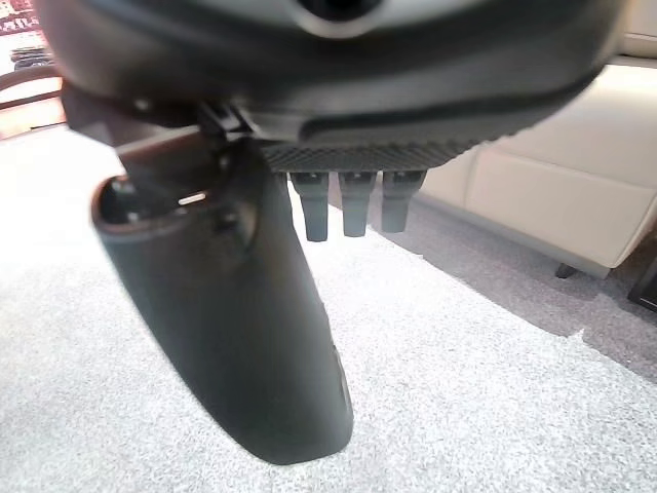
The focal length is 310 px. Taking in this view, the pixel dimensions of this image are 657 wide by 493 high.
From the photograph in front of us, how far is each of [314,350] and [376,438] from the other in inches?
16.27

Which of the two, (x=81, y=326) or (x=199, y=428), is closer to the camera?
(x=199, y=428)

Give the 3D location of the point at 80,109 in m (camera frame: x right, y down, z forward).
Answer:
(-0.042, -0.025, 0.053)

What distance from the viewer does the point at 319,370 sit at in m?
0.08

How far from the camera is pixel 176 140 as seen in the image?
0.179 ft

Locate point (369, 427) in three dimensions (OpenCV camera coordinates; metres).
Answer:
(0.056, 0.239, 0.433)

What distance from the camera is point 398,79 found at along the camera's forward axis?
0.05 meters

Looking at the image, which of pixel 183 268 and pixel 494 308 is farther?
pixel 494 308

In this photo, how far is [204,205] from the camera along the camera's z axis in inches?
2.16

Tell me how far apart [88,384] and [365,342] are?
50.1 cm

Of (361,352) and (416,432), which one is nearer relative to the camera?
(416,432)

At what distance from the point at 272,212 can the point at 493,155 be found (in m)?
0.61

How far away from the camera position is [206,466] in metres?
0.42

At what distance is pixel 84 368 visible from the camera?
23.06 inches

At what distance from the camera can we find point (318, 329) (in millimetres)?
81

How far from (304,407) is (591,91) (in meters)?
0.57

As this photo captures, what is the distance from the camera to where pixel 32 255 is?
95.5cm
